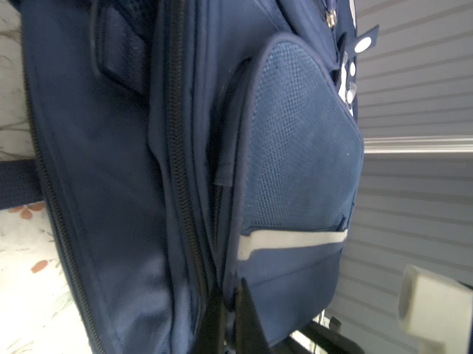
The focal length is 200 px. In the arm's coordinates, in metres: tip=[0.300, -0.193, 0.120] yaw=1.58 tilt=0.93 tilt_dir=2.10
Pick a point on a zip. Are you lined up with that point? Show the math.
Zip: at (181, 152)
Where the gripper would land if lowered vertically: (189, 271)
Error right in the image ~ -0.015 m
Error up in the image ~ 0.061 m
Image right, in the arm's axes = (cos(yaw), sin(yaw)) = (cos(1.58), sin(1.58)) = (-0.009, 1.000)
Image up, in the arm's axes = (-sin(yaw), cos(yaw)) = (-1.000, -0.009)
Move = error right * image right + error up * image up = -0.015 * (-0.009, 1.000) + 0.061 * (-1.000, -0.009) = (-0.061, -0.016) m
New position = tip + move = (0.300, -0.193) + (-0.061, -0.016) = (0.239, -0.209) m
Distance to move = sqrt((-0.061)**2 + (-0.016)**2) = 0.063 m
Lined up (within 0.02 m)? 0.063 >= 0.02, so no
